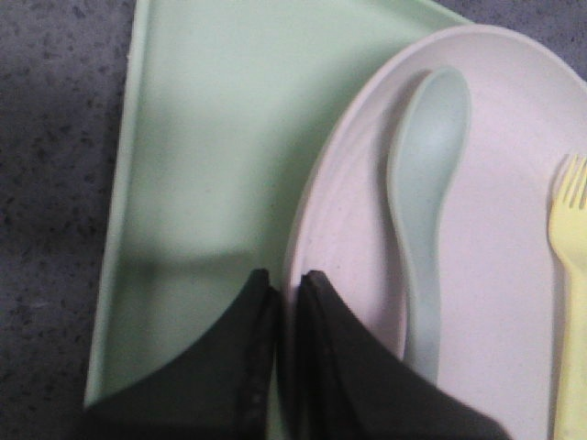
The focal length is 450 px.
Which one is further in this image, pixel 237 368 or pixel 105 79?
pixel 105 79

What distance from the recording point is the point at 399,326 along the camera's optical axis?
0.164 meters

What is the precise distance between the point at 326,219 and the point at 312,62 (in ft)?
0.195

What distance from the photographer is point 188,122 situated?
5.33 inches

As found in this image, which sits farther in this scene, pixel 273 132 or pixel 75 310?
pixel 273 132

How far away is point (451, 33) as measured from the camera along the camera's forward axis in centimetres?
16.2

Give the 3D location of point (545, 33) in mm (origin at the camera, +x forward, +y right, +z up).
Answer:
(272, 151, 100)

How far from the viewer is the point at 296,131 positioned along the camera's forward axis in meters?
0.157

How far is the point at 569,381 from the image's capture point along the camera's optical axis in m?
0.201

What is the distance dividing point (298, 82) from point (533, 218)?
136 mm

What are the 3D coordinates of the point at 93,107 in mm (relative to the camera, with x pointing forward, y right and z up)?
(124, -55, 25)

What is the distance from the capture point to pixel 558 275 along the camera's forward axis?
220 millimetres

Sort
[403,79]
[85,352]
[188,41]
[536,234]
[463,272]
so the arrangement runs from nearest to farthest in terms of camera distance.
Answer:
[85,352]
[188,41]
[403,79]
[463,272]
[536,234]

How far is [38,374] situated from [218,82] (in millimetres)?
94

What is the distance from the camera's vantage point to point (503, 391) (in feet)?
0.629

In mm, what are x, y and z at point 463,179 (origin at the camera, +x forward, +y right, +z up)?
(195, 73, 9)

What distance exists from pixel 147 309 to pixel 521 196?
0.177 metres

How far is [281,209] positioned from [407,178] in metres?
0.051

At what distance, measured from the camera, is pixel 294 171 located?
0.154 metres

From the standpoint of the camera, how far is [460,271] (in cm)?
18.8

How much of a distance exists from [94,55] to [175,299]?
0.235 feet

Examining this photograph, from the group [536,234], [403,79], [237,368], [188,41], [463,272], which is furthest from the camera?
[536,234]

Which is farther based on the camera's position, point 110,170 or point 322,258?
point 322,258
